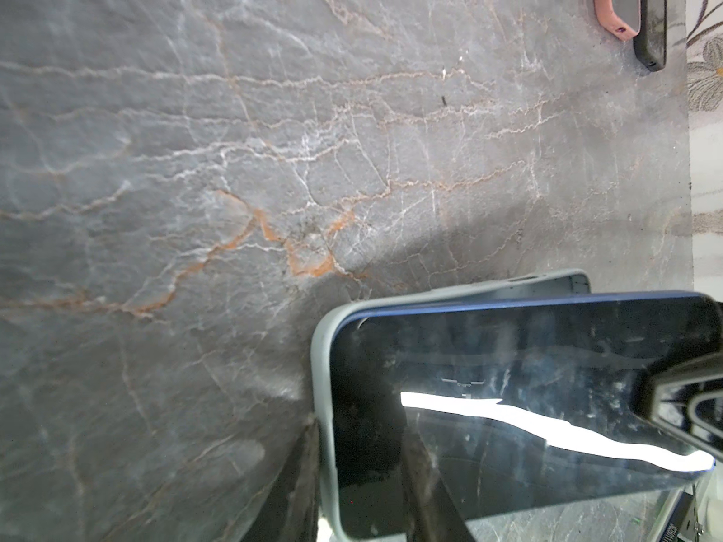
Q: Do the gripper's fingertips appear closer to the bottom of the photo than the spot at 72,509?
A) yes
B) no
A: B
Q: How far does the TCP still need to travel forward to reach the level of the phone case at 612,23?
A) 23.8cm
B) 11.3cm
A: A
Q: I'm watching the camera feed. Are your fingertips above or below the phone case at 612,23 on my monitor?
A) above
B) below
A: B
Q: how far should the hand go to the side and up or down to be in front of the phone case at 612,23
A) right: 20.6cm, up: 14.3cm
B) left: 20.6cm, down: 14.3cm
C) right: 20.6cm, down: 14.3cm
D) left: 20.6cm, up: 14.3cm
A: A
